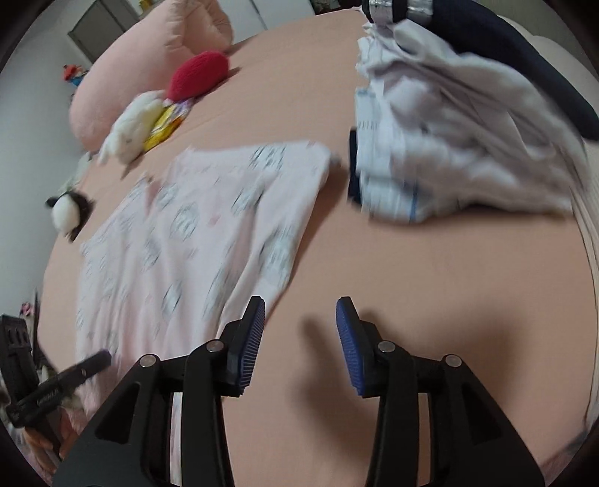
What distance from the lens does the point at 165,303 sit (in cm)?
21.7

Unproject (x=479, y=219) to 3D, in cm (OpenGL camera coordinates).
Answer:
(14.9, 2.5, -14.9)

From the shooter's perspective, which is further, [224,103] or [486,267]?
[224,103]

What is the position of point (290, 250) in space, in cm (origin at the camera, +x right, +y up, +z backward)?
(-0.7, -0.1, -18.4)

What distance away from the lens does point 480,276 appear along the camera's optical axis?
0.437 feet

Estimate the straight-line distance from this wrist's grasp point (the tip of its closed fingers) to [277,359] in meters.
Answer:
0.06

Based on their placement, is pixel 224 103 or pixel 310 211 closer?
pixel 310 211

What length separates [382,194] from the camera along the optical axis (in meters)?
0.16

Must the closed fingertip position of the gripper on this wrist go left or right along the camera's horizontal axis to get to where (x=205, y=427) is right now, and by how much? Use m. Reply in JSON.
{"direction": "left", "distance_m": 0.024}

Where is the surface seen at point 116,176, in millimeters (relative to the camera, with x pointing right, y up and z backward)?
(-540, 219, -510)

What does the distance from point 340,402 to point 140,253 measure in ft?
1.01

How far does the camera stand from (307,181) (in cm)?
21.0

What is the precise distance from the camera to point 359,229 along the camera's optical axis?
0.599 ft

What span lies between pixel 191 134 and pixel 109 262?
0.30 m

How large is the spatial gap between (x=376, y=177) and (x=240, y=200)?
141mm

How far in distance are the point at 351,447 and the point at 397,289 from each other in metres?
0.12

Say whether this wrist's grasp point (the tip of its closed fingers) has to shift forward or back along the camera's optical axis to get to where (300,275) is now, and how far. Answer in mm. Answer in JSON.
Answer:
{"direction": "forward", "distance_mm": 52}

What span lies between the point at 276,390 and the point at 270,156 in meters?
0.23

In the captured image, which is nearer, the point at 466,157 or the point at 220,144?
the point at 466,157

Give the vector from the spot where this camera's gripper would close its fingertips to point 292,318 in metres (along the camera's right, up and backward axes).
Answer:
(-0.006, -0.015, -0.040)

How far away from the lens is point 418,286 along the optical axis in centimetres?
14.8

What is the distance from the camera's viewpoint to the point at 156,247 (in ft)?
0.87

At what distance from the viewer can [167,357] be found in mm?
188

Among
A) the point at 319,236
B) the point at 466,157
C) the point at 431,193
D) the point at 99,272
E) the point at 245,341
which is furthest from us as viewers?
the point at 99,272

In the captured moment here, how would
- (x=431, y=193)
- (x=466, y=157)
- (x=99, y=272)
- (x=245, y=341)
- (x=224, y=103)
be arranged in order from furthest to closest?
1. (x=224, y=103)
2. (x=99, y=272)
3. (x=431, y=193)
4. (x=466, y=157)
5. (x=245, y=341)

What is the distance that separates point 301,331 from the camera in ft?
0.53

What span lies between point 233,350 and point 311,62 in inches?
21.11
